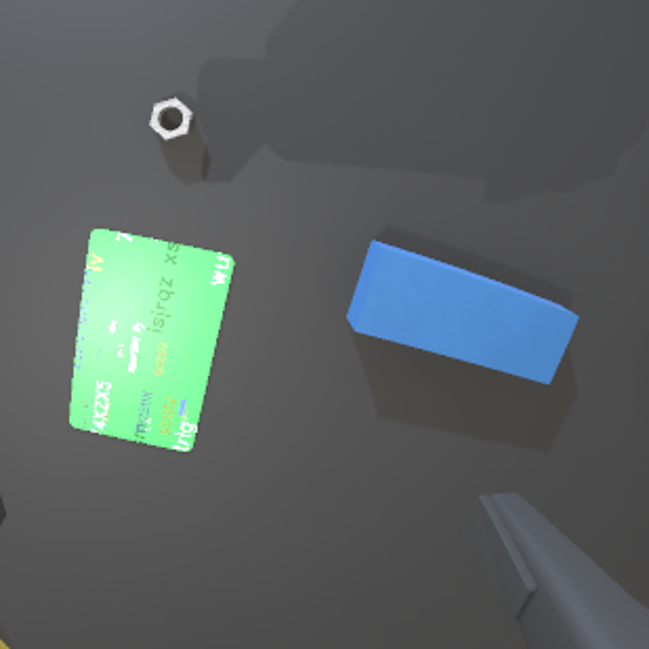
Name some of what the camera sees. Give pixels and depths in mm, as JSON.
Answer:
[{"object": "card", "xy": [145, 337], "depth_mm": 188}, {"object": "block", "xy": [458, 313], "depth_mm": 188}, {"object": "nut", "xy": [158, 118], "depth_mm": 159}]

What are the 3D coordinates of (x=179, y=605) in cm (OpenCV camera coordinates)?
(-7.4, 15.2, 24.1)

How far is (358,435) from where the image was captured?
0.715 feet

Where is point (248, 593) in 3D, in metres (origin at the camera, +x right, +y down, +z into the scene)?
(-0.036, 0.141, 0.244)

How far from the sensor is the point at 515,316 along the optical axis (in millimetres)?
192

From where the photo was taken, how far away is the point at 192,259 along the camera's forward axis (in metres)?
0.181

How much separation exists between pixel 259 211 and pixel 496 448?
0.153 metres

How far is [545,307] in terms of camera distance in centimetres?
19.3

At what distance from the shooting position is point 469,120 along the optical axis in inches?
7.09

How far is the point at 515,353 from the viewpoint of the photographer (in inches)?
7.78

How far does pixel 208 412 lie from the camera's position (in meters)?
0.204

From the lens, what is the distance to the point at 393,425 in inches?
8.62
